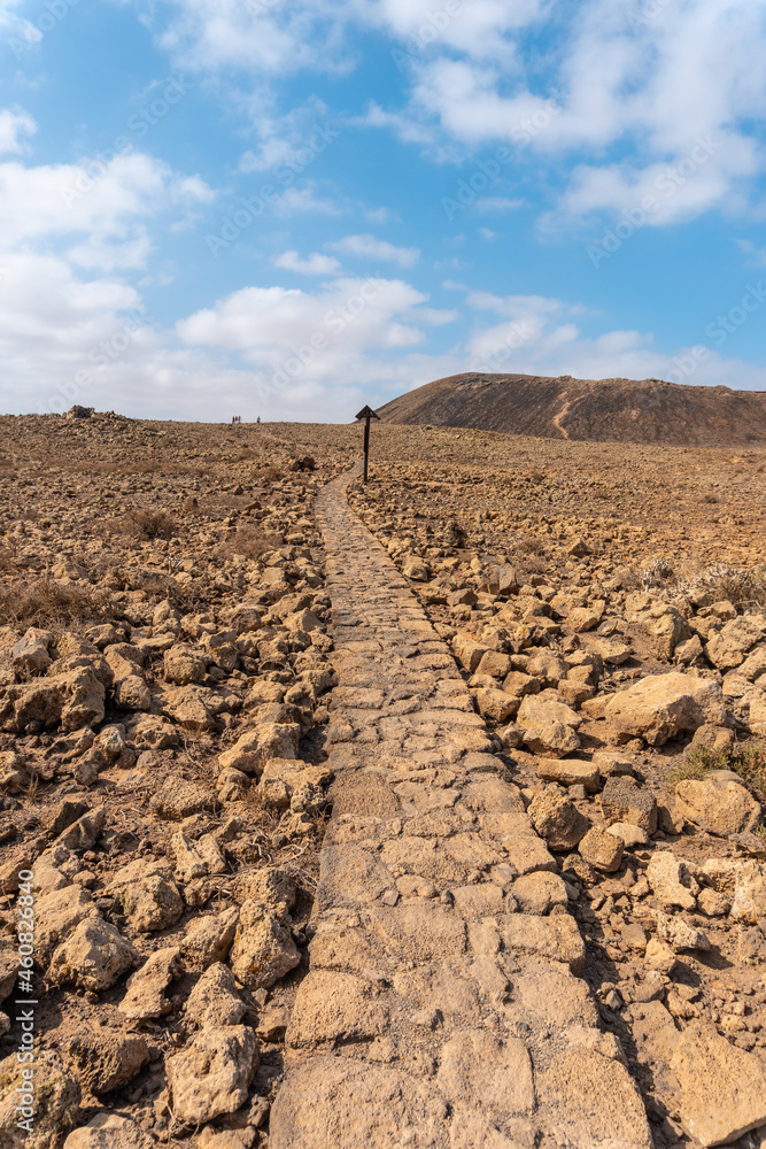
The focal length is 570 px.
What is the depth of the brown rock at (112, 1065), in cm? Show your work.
Edge pixels: (65, 1048), (148, 1049)
Real span ≈ 29.2 cm
Apparent span = √((148 - 65)² + (1049 - 1048)²) = 83 px
Distance = focal length · real span / apparent span = 570 · 29.2 / 83 = 200.5 cm
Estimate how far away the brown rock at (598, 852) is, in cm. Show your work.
Edge pixels: (581, 839), (619, 866)
Real span ≈ 26.1 cm
Apparent span = √((619 - 581)² + (866 - 839)²) = 47 px
Distance = focal length · real span / apparent span = 570 · 26.1 / 47 = 316.5 cm
